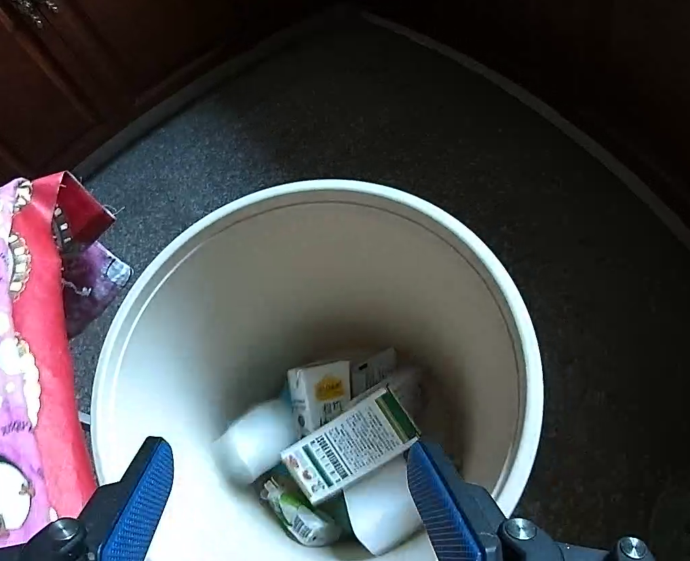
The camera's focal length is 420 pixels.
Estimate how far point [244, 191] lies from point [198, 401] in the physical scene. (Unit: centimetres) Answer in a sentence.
Taking depth into account, point [198, 401] and point [244, 191] are 69.3 cm apart.
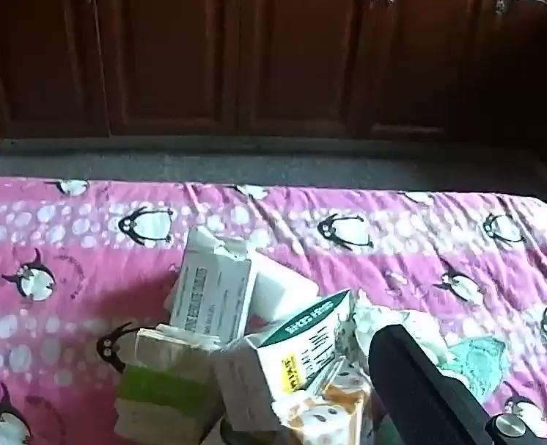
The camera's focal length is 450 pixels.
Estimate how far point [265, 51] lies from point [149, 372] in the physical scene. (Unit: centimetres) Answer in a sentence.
Taking depth into account, point [149, 372] and point [265, 51] are 115.3 cm apart.
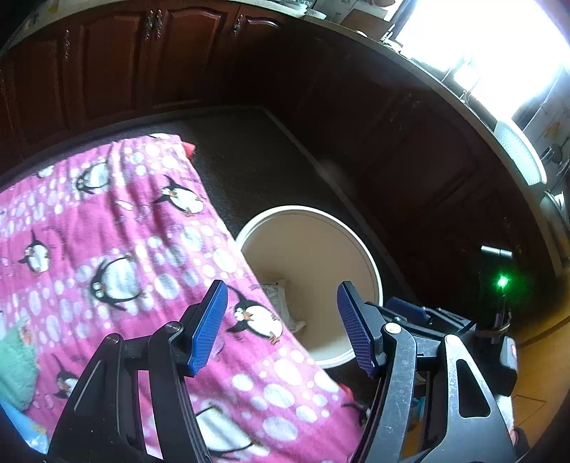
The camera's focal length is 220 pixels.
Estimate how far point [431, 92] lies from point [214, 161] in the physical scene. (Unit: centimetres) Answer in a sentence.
Taking depth into account, point [214, 161] and point [431, 92] are 101.9 cm apart.
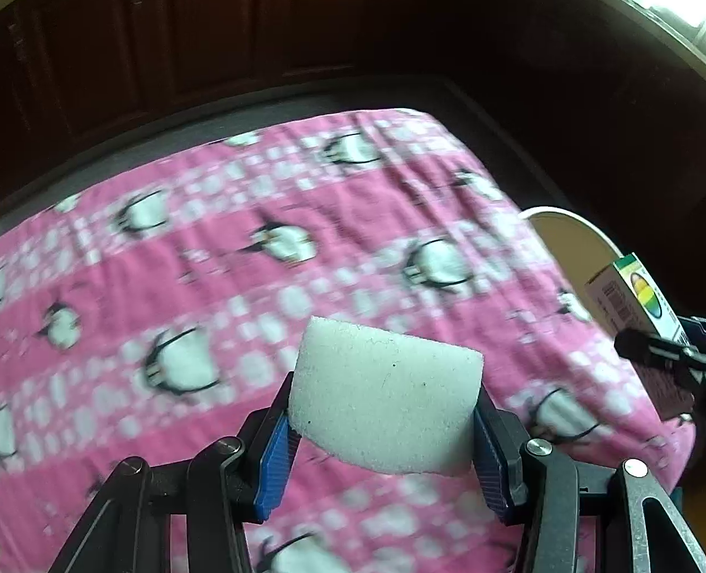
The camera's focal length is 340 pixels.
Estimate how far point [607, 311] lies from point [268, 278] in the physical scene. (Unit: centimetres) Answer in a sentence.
Taking depth into account, point [268, 278] and point [607, 311] are 21.9 cm apart.
